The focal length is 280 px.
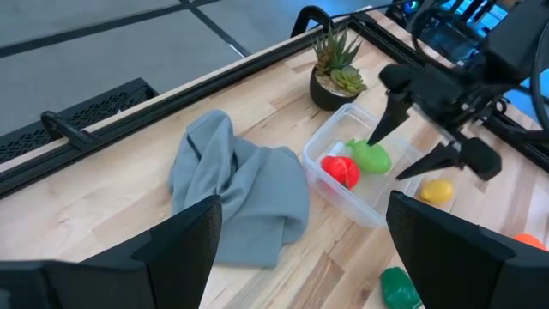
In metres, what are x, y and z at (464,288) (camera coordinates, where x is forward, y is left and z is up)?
(0.067, -0.046, -0.032)

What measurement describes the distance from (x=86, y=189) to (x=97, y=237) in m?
0.067

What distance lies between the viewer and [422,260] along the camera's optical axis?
0.274 ft

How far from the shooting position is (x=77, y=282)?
41mm

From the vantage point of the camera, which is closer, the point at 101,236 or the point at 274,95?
the point at 101,236

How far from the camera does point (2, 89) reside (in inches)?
51.29

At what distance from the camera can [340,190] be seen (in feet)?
1.238

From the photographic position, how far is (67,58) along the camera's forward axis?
1.509 metres

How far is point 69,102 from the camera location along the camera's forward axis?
1361 mm

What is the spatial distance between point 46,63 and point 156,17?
29.83 inches

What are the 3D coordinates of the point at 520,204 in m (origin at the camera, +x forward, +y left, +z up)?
(0.566, -0.500, -0.097)

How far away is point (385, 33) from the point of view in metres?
0.775

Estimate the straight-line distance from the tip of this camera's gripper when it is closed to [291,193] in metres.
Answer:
0.270

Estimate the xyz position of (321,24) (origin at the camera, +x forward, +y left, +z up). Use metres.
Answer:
(0.681, -0.108, 0.328)

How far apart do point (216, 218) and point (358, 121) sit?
435 mm

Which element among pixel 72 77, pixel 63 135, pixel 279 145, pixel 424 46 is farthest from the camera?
pixel 72 77

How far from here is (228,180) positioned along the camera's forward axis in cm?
34.6

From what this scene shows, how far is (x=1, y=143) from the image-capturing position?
2.029 feet

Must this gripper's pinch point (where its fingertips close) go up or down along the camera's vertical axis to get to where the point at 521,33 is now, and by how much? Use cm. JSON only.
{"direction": "up", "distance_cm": 13.2}

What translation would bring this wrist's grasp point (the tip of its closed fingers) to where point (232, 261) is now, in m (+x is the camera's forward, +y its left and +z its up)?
(0.232, 0.066, -0.109)

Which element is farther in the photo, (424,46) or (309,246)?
(424,46)

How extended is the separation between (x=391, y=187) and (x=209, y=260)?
459 mm

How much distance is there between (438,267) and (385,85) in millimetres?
355

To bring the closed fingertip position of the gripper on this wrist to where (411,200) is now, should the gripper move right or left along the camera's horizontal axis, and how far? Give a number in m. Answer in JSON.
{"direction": "right", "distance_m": 0.036}

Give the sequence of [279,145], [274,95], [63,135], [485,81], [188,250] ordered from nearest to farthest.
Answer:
[188,250]
[485,81]
[63,135]
[279,145]
[274,95]

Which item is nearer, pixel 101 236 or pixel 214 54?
pixel 101 236

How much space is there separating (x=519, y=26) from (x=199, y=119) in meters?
0.378
